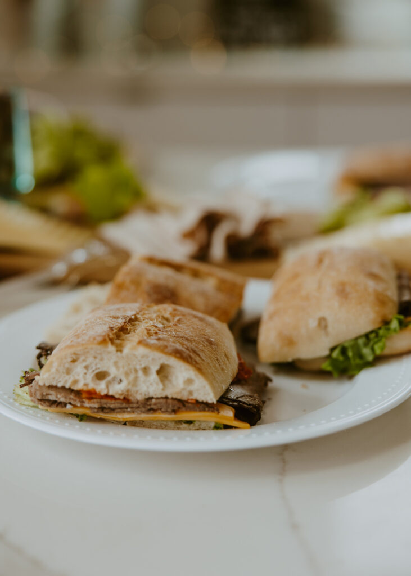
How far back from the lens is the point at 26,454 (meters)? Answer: 0.410 m
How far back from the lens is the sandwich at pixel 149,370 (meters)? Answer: 0.411 m
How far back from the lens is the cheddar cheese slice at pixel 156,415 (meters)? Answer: 0.412 m
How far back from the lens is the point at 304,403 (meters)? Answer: 0.462 m
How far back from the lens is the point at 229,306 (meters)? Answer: 0.539 m
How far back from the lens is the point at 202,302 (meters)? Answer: 0.525 m
